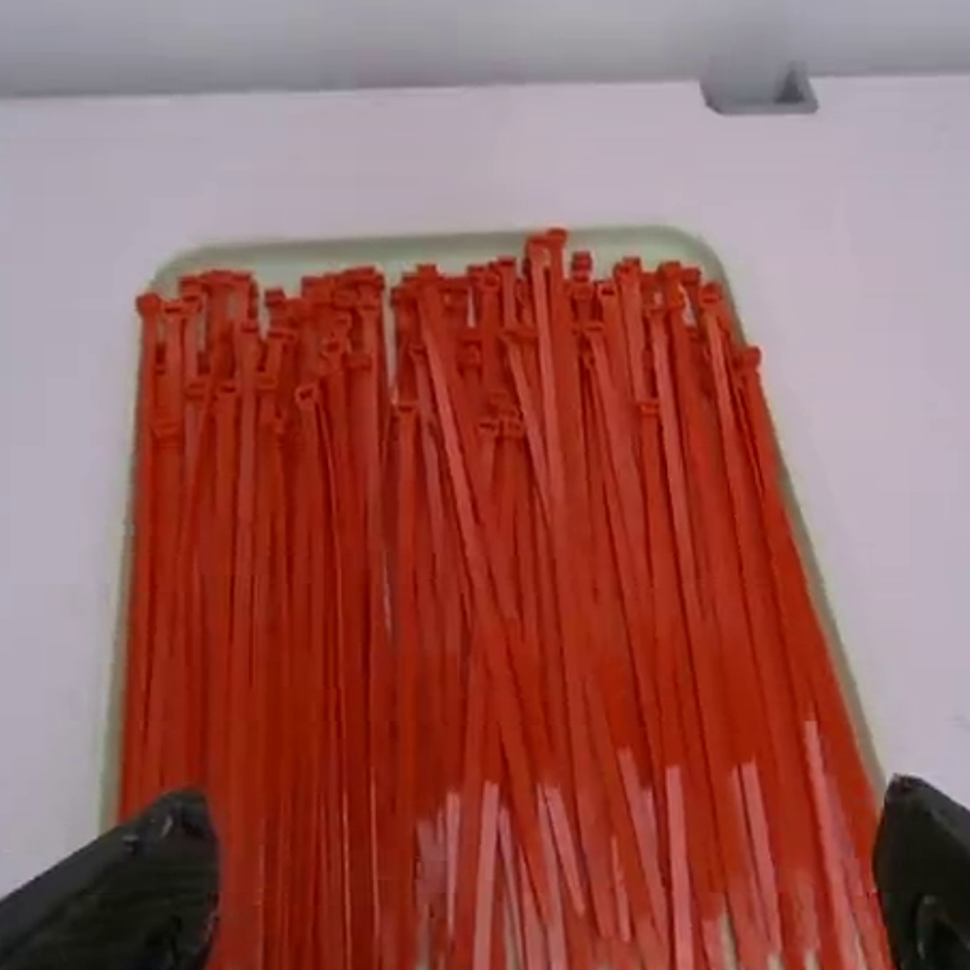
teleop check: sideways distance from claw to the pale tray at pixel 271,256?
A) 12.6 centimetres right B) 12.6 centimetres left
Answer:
B
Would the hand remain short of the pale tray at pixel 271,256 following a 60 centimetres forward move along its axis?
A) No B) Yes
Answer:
A
